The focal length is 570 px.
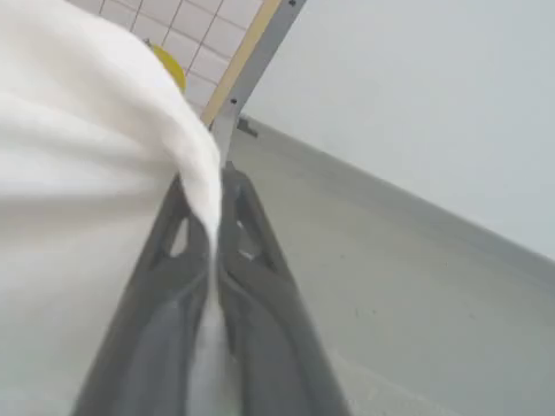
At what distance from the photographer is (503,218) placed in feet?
3.88

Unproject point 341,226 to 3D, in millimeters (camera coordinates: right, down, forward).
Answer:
(123, 35, 1164)

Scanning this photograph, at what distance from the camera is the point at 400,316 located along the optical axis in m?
1.10

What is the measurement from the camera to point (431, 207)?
123.6 centimetres

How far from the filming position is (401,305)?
1122mm

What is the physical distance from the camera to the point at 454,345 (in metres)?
1.14

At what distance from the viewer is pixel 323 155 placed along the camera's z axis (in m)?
1.12

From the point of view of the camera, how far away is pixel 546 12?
2.942ft

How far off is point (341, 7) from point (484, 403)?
718 millimetres

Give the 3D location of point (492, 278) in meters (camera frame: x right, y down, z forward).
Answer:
(0.448, 0.144, 1.311)

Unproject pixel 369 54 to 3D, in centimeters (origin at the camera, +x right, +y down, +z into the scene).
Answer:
(15.3, -25.7, 95.8)

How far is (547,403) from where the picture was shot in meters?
1.16

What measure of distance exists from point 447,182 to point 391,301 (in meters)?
0.25

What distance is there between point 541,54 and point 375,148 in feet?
1.01

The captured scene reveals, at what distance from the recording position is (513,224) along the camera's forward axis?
3.919 ft

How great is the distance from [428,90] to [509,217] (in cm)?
34.0
